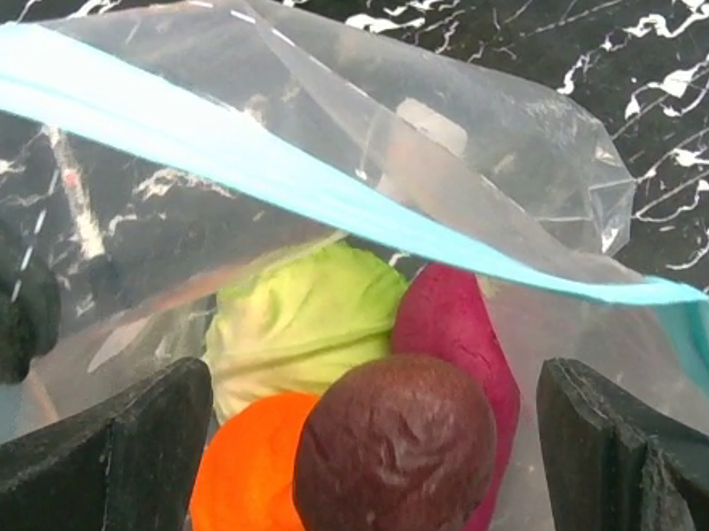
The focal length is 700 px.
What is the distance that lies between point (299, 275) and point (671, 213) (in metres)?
0.197

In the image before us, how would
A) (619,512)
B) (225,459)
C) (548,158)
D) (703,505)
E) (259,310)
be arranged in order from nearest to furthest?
(703,505)
(619,512)
(225,459)
(259,310)
(548,158)

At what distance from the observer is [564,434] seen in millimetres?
122

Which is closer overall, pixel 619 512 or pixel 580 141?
pixel 619 512

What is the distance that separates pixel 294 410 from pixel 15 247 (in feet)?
0.492

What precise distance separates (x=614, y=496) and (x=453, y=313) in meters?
0.147

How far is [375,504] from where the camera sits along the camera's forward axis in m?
0.177

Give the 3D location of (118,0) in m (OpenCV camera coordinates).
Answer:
(-0.156, -0.176, 0.485)

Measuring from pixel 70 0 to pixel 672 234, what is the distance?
41.7 centimetres

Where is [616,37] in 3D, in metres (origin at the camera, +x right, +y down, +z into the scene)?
(0.150, -0.130, 0.394)

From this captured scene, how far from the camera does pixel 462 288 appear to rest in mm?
248

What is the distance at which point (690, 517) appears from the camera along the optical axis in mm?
71

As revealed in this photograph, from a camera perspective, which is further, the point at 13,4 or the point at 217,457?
the point at 13,4

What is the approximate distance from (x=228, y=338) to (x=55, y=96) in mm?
195

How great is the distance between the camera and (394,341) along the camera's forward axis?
25.5 centimetres

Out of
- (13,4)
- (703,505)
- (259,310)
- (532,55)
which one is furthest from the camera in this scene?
(13,4)

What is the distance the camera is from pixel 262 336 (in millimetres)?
267

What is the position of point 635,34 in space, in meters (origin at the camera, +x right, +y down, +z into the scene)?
(0.161, -0.132, 0.393)

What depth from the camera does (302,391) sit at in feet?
0.842

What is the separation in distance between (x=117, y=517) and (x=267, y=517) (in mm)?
130

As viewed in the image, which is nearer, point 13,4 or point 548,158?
point 548,158

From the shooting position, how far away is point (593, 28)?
40.0 centimetres

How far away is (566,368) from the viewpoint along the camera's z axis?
0.130 metres
